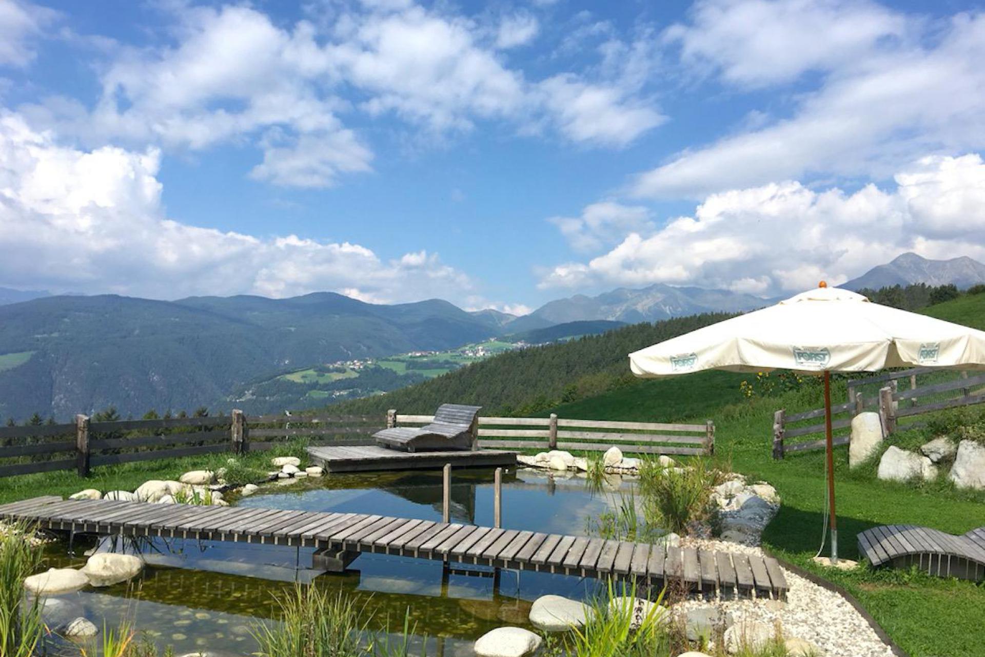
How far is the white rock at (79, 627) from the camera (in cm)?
536.7
